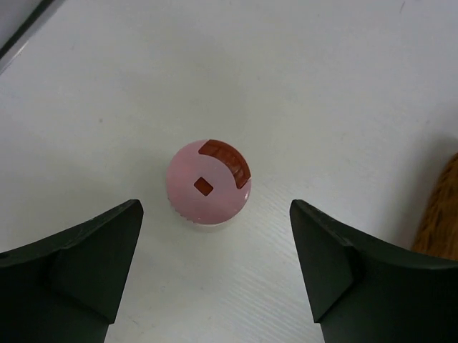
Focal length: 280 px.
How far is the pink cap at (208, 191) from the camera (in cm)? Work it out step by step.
Physical size ≈ 4.5 cm
Opposite edges: (208, 140), (208, 224)
Size in pixels = 224 − 140 = 84 px
Depth = focal length × physical size ÷ size in pixels = 280 × 4.5 ÷ 84 = 15.0 cm
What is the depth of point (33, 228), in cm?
23.8
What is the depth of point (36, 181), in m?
0.244
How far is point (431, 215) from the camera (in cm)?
25.6
